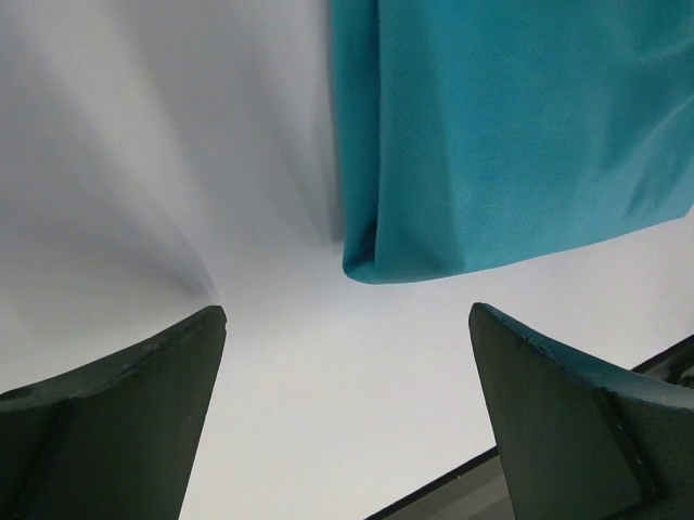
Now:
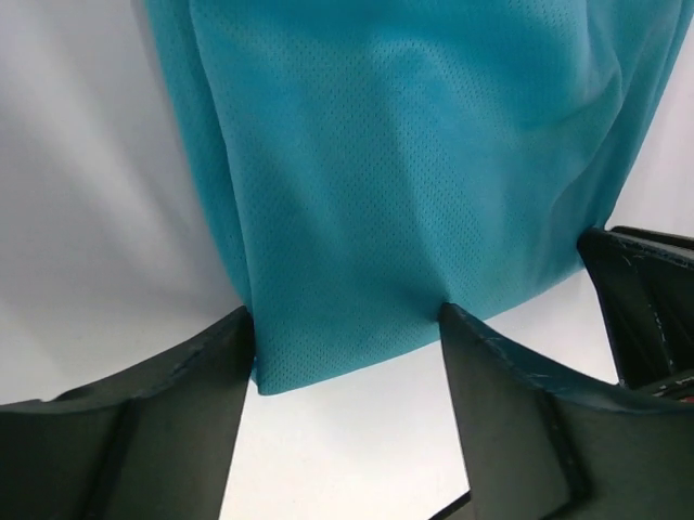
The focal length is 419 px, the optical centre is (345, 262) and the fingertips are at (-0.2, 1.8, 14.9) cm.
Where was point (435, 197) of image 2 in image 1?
[554, 102]
